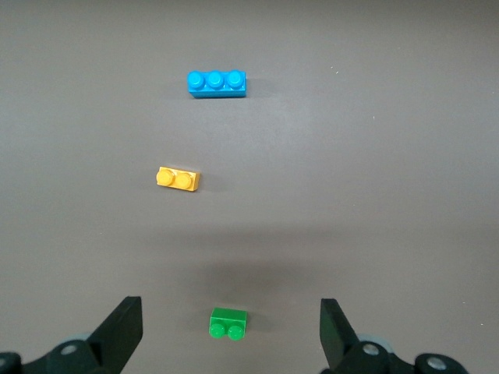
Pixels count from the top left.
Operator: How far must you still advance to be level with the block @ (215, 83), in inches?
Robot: 13.2 in
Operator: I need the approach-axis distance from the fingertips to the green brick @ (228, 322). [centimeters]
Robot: 34.5 cm
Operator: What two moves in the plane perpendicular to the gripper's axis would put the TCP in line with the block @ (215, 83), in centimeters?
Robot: 4.8 cm to the left and 20.4 cm up
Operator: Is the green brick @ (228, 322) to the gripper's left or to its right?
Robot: Left
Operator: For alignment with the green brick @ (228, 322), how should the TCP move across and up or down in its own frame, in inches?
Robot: 1.3 in to the left and 7.9 in down
